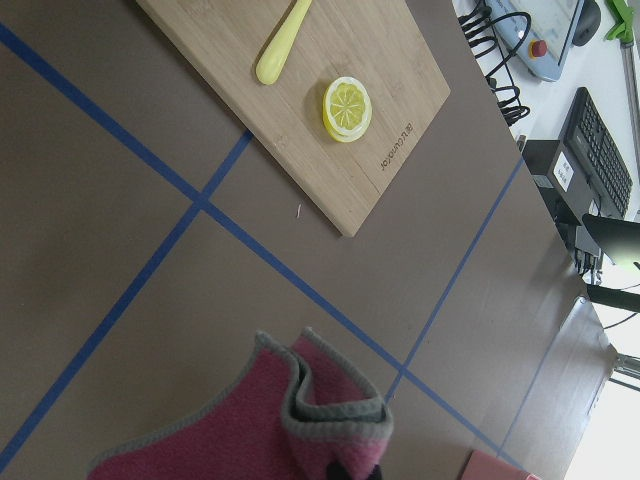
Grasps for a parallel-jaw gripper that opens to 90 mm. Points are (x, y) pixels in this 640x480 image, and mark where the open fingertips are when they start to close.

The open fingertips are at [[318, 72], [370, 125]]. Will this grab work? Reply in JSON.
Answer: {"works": true}

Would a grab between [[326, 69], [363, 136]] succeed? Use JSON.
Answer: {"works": true}

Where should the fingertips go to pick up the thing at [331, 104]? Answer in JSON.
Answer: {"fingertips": [[337, 67], [341, 151]]}

